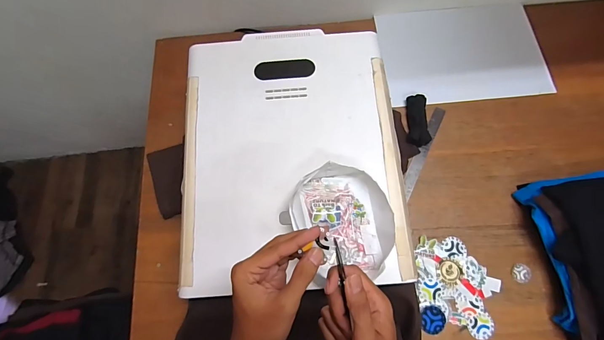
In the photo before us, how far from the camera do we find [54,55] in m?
1.42

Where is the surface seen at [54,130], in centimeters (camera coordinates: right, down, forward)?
(-128.2, -20.4, 167.0)

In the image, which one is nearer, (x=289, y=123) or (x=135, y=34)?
(x=289, y=123)

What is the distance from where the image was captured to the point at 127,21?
150.9 centimetres

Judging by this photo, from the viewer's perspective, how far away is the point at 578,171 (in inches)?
29.23

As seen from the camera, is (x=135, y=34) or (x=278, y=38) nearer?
(x=278, y=38)

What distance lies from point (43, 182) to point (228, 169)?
1583 mm

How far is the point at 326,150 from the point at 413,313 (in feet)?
1.14

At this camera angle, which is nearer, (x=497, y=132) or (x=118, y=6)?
(x=497, y=132)

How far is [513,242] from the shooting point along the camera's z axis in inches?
27.63

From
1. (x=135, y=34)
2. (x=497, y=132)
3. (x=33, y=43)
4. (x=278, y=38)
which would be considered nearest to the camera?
(x=278, y=38)

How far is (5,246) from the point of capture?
4.897 feet

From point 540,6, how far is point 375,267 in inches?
43.46

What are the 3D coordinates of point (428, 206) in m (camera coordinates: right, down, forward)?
(0.288, 0.084, 0.736)

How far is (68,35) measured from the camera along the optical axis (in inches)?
55.60

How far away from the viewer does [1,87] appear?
144.6 centimetres

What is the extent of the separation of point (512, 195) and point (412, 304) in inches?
13.92

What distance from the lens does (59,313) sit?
84.1 centimetres

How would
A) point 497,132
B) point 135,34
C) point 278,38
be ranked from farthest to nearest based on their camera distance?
point 135,34 → point 497,132 → point 278,38

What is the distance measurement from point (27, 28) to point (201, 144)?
48.82 inches

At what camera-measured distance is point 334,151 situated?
605mm

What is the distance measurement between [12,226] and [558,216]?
215.2 centimetres

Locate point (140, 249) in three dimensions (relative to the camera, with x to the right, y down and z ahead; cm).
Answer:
(-35.7, 17.7, 71.3)
